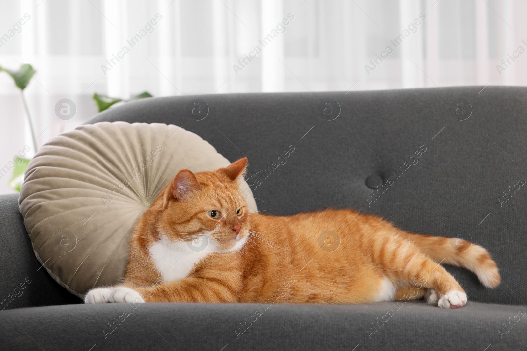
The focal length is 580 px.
Query: Could you tell me the width of the ginger cat at (280, 252) (centimeters)?
Result: 21.3
Query: Checking: how far is the round beige pillow at (102, 195) from my camera right now (centimeters)?
Result: 85.2
Query: what depth is the ginger cat at (280, 252) at
Use centimeters.
Result: 86.6
